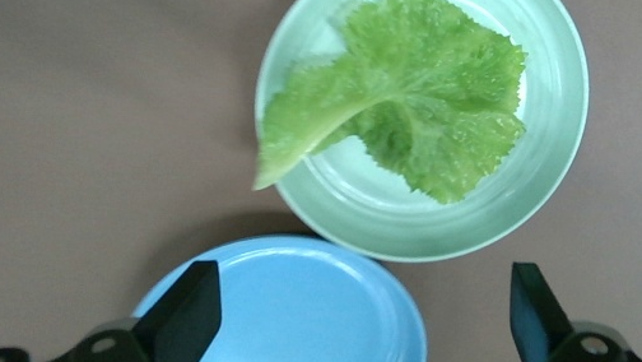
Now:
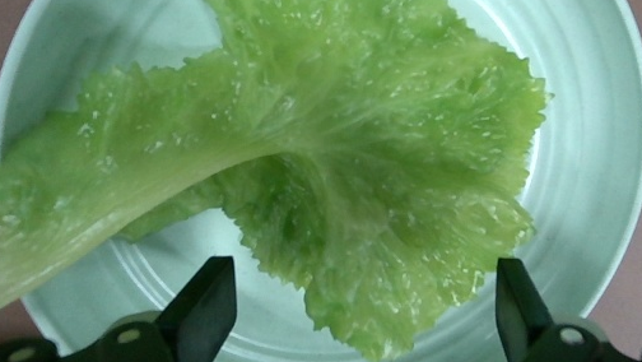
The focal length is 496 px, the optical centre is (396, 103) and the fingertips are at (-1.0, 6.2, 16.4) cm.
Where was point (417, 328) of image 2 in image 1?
[465, 189]
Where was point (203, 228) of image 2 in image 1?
[345, 147]
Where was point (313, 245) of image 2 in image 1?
[405, 150]
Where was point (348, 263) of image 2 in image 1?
[424, 153]
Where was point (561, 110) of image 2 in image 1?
[537, 60]
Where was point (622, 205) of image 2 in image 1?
[577, 111]
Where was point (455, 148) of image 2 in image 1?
[476, 90]
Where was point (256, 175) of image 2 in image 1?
[372, 115]
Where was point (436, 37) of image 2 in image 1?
[457, 30]
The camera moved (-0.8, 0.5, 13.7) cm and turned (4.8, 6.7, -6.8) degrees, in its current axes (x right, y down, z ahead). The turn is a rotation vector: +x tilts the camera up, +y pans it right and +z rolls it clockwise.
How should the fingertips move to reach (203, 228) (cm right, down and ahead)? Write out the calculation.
Match in image 1: (345, 147)
Lens distortion: small
With the camera's turn undone = (345, 147) rotated by (-4.8, -6.7, 6.8) degrees = (277, 180)
Disparity in x = 277 − 203 = 74 px
Pixels from centre = 277 − 396 = -119 px
Depth = (focal length × move right − pixels from centre × move ahead) / disparity = (496 × (-0.8) − (-119) × 13.7) / 74 = (-396.8 − (-1630.3)) / 74 = 1233.5 / 74 = 16.7 cm
Right of the camera = (x − centre x) × depth / focal length = (203 − 396) × 16.7 / 496 = -6.5 cm
Down from the camera = (y − centre y) × depth / focal length = (228 − 103) × 16.7 / 496 = 4.2 cm
Offset = (right, down, depth) − fingertips = (-6.5, 4.2, 16.7) − (-1.0, 6.2, 16.4) = (-5.5, -2.0, 0.3) cm
Between the fingers? no
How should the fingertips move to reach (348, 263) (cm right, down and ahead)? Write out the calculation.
Match in image 1: (424, 153)
Lens distortion: small
With the camera's turn undone = (424, 153) rotated by (-4.8, -6.7, 6.8) degrees = (357, 195)
Disparity in y = 195 − 263 = -68 px
Pixels from centre = 195 − 103 = 92 px
Depth = (focal length × move down − pixels from centre × move ahead) / disparity = (496 × 0.5 − 92 × 13.7) / (-68) = (248 − 1260.4) / (-68) = -1012.4 / (-68) = 14.9 cm
Right of the camera = (x − centre x) × depth / focal length = (348 − 396) × 14.9 / 496 = -1.4 cm
Down from the camera = (y − centre y) × depth / focal length = (263 − 103) × 14.9 / 496 = 4.8 cm
Offset = (right, down, depth) − fingertips = (-1.4, 4.8, 14.9) − (-1.0, 6.2, 16.4) = (-0.4, -1.4, -1.5) cm
Between the fingers? maybe
